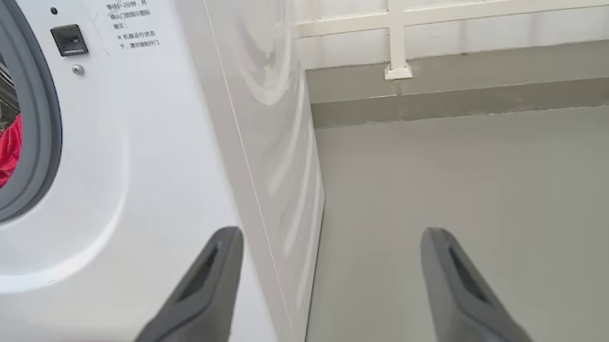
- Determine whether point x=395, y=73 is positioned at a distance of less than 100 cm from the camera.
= no
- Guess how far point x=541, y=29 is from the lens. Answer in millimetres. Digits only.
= 1292
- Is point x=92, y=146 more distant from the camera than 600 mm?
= no
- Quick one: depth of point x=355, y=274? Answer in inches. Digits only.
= 29.2
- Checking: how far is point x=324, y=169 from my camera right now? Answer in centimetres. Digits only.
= 104.9
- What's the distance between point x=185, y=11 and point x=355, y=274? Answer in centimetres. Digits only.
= 53.1
